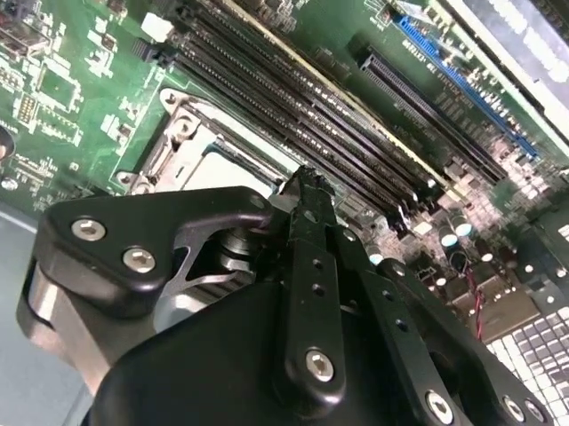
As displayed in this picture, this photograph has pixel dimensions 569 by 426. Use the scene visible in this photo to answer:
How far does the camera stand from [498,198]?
0.184 metres

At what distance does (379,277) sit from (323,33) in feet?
0.337

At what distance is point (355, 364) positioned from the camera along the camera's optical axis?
7.4 centimetres

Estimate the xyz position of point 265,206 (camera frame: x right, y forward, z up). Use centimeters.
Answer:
(-0.5, 11.1, 0.2)

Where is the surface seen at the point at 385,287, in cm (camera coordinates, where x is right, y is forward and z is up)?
(2.7, 9.4, -2.0)

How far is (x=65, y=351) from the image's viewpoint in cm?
7.5

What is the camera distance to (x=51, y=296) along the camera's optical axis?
70 millimetres

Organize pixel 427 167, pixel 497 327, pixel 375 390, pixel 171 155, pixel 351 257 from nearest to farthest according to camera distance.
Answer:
pixel 375 390 < pixel 351 257 < pixel 427 167 < pixel 171 155 < pixel 497 327

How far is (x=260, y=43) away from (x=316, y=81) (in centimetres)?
2.8

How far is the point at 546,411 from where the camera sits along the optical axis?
80mm

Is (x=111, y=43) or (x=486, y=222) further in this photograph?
(x=486, y=222)

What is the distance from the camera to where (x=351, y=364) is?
0.074 m

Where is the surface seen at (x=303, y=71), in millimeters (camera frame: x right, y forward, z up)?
(9, 151, 60)

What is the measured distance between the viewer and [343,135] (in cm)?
16.6

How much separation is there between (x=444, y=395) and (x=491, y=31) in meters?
0.078

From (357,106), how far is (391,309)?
0.244ft

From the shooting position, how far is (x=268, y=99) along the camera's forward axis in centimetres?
15.8

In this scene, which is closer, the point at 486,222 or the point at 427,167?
the point at 427,167

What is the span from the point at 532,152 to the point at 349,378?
14.3cm

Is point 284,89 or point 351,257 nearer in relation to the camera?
point 351,257

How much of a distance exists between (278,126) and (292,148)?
0.013 meters

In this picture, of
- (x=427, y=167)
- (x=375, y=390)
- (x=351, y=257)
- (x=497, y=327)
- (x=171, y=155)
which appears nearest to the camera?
(x=375, y=390)

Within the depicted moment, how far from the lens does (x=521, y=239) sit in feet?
0.651
